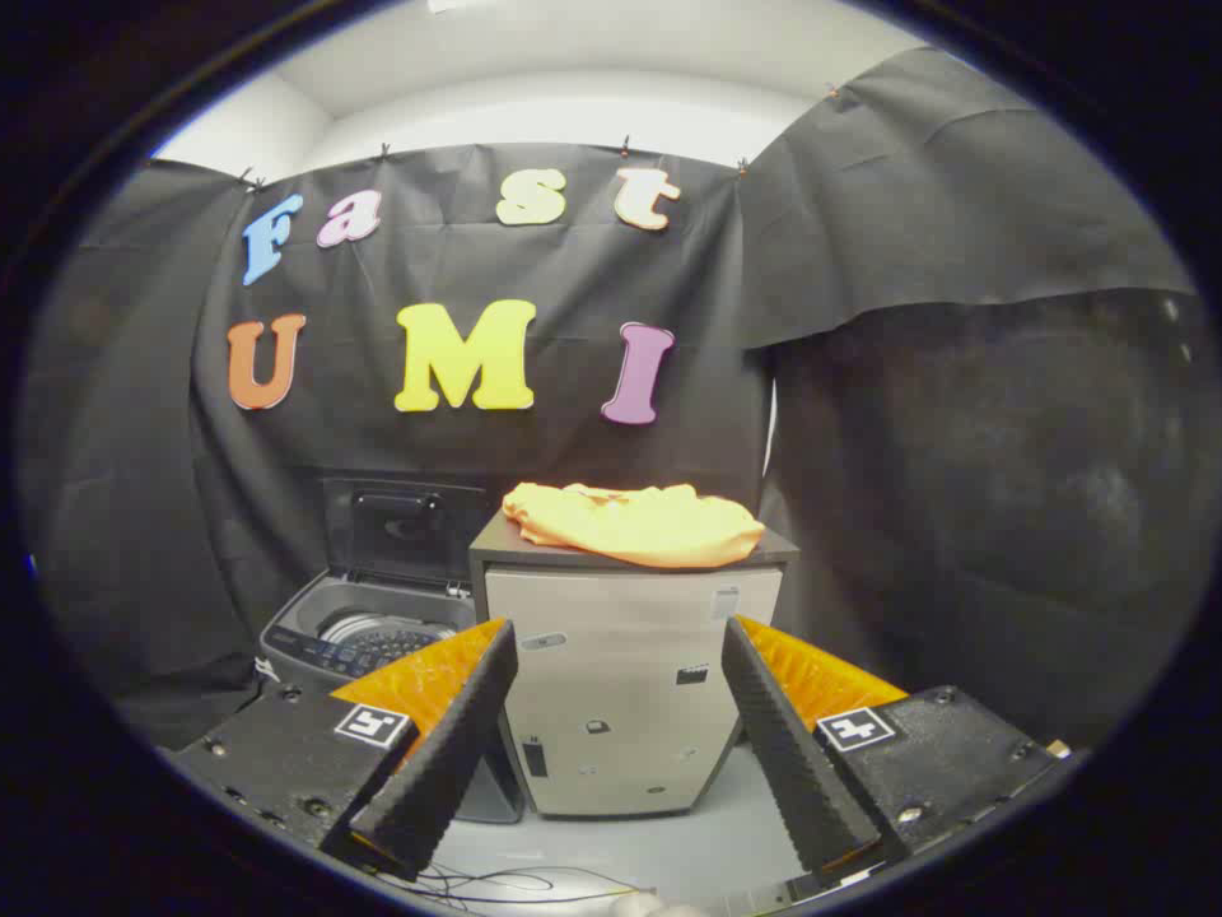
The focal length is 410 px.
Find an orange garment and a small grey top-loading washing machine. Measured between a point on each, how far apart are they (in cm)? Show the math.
Orange garment: at (634, 521), depth ≈ 49.4 cm
Small grey top-loading washing machine: at (364, 637), depth ≈ 58.6 cm
Offset in the image plane ≈ 59.0 cm
Depth offset = 58.6 - 49.4 = 9.2 cm
Straight-line distance = sqrt(offset in the image plane^2 + depth offset^2) = sqrt(59.0^2 + 9.2^2) = 59.7 cm
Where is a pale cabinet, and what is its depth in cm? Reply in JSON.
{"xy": [625, 688], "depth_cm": 46.2}
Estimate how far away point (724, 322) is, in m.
0.999
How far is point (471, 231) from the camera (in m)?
0.862
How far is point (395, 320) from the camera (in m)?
0.866
